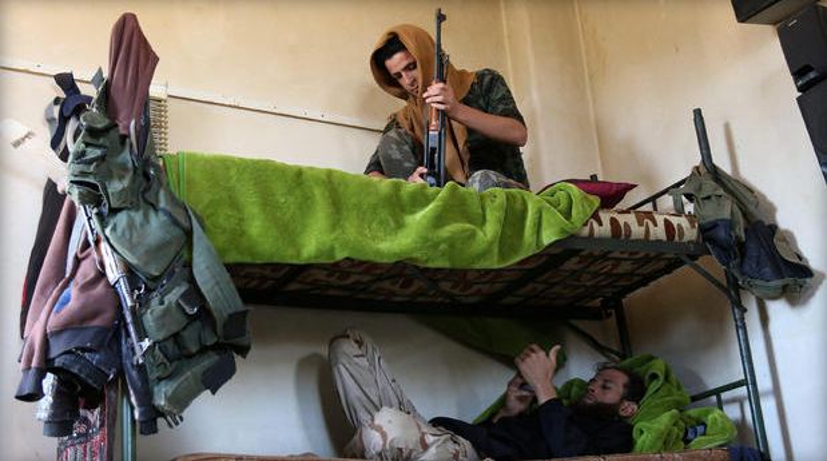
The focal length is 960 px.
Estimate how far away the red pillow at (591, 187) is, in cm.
271.2
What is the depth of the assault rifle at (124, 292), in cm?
185.7
